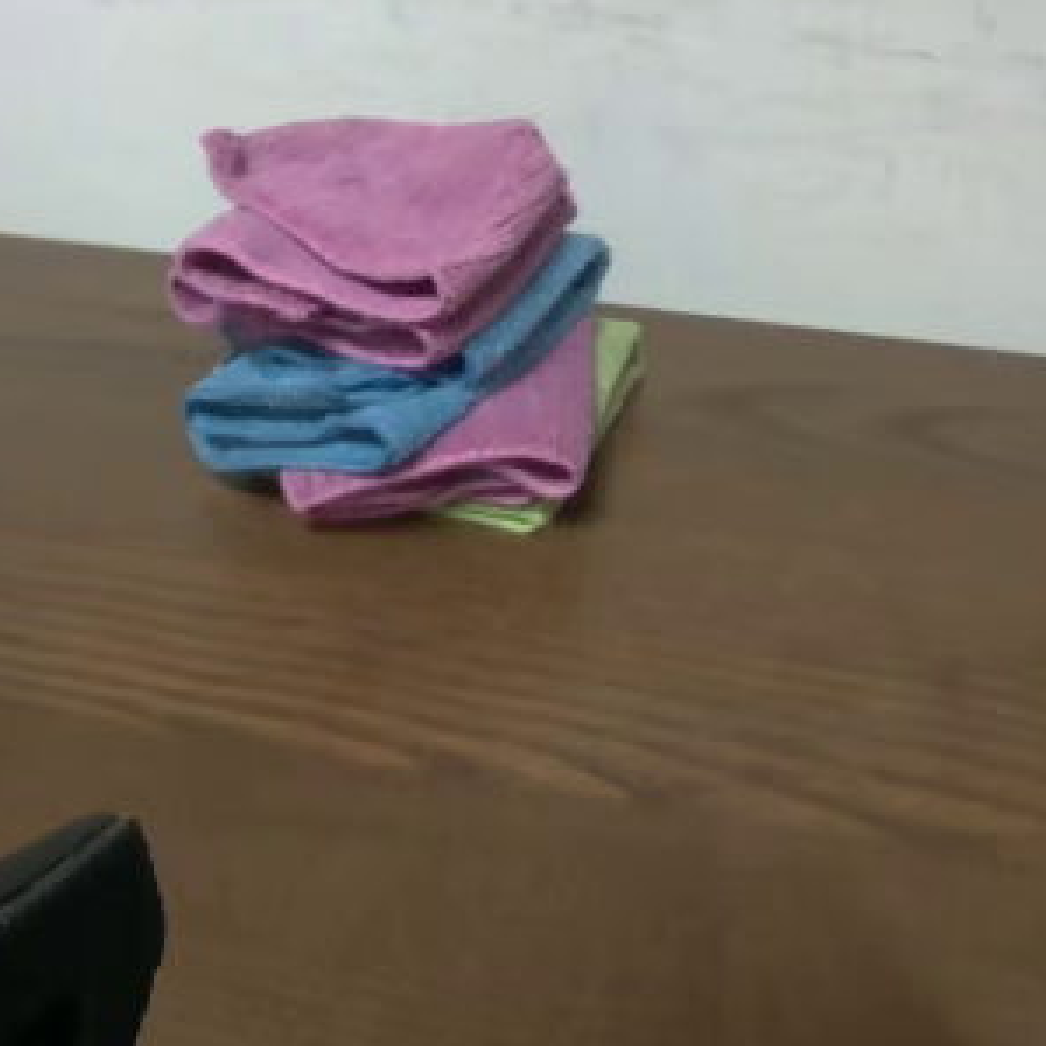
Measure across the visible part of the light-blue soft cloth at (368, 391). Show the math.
True size ≈ 15.9 cm
Edges: (199, 452), (581, 316)
Size in pixels = sqrt((581 - 199)^2 + (452 - 316)^2) = 405 px
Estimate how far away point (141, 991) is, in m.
0.095
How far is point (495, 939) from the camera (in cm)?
28.3
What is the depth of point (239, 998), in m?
0.265
